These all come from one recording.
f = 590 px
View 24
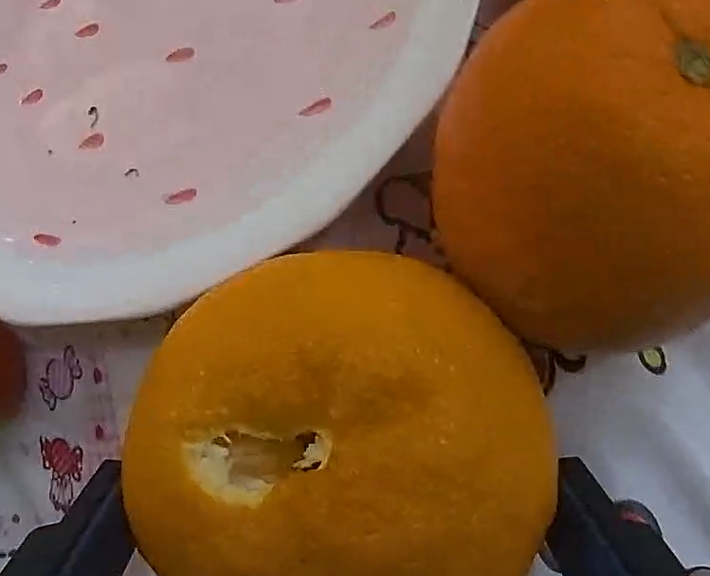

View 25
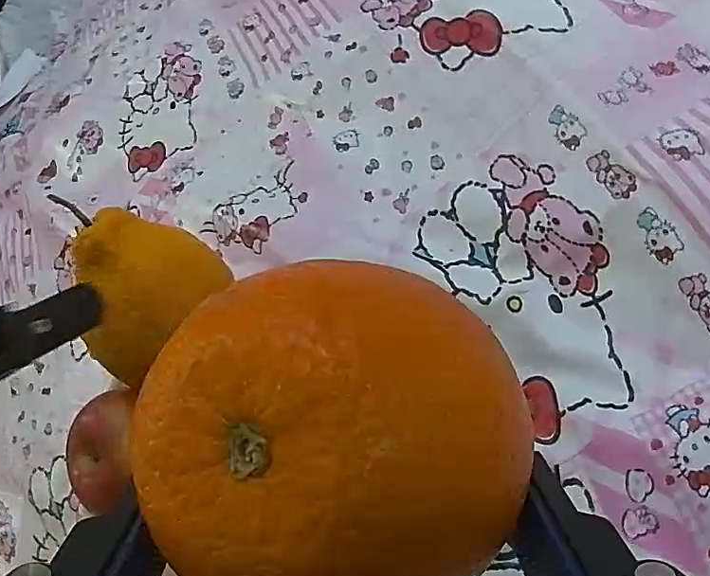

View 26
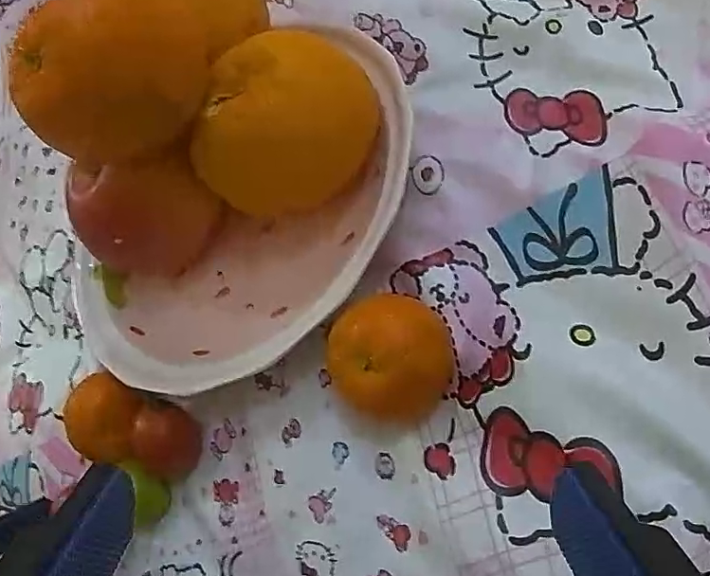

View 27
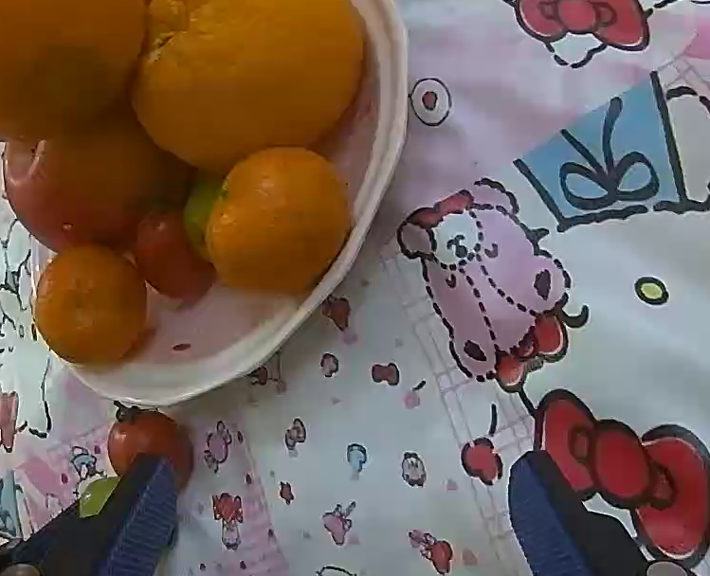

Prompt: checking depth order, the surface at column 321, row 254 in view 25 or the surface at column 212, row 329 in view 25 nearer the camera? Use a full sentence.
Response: Between the surface at column 212, row 329 in view 25 and the surface at column 321, row 254 in view 25, the nearer to the camera turns out to be the surface at column 212, row 329 in view 25.

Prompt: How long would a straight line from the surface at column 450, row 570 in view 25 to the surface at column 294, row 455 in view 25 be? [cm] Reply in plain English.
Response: Straight-line distance, the surface at column 450, row 570 in view 25 to the surface at column 294, row 455 in view 25: 3.2 centimetres.

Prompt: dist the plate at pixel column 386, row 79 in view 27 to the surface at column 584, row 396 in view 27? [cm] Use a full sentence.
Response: The segment joining the plate at pixel column 386, row 79 in view 27 and the surface at column 584, row 396 in view 27 has a length of 11.1 centimetres.

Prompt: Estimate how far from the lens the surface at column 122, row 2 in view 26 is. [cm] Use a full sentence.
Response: The picture puts the surface at column 122, row 2 in view 26 at a depth of 17.6 centimetres.

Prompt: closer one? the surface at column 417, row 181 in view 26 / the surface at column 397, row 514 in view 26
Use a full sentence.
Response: Of the surface at column 397, row 514 in view 26 and the surface at column 417, row 181 in view 26, the one nearer the lens is the surface at column 397, row 514 in view 26.

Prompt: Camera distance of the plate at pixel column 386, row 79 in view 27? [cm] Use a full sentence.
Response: The distance between the lens and the plate at pixel column 386, row 79 in view 27 is 17.5 centimetres.

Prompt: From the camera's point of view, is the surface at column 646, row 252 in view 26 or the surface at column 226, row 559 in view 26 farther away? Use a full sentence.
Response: Between the surface at column 226, row 559 in view 26 and the surface at column 646, row 252 in view 26, the more distant from the lens is the surface at column 226, row 559 in view 26.

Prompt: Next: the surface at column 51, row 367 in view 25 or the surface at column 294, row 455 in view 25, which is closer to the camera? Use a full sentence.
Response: Looking at the surface at column 51, row 367 in view 25 and the surface at column 294, row 455 in view 25, the camera sits closer to the surface at column 294, row 455 in view 25.

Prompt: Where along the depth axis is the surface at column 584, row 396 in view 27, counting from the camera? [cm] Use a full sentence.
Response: The surface at column 584, row 396 in view 27 sits 14.5 centimetres from the camera.

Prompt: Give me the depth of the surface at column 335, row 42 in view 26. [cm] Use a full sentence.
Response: The camera is separated from the surface at column 335, row 42 in view 26 by 26.6 centimetres.

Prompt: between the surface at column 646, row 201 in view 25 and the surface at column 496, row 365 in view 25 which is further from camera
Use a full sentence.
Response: Looking at the surface at column 646, row 201 in view 25 and the surface at column 496, row 365 in view 25, the one further back is the surface at column 646, row 201 in view 25.

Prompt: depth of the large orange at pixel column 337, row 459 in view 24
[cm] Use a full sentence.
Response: The camera's distance to the large orange at pixel column 337, row 459 in view 24 comes out to 8.0 centimetres.

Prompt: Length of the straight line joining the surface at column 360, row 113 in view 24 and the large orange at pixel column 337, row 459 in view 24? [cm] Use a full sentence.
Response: The surface at column 360, row 113 in view 24 and the large orange at pixel column 337, row 459 in view 24 are 8.3 centimetres apart.

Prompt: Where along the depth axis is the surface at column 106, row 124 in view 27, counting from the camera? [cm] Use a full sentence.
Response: Measured from the camera, the surface at column 106, row 124 in view 27 is 19.1 centimetres away.

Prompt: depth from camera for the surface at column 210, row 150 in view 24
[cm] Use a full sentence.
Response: The camera is separated from the surface at column 210, row 150 in view 24 by 15.2 centimetres.

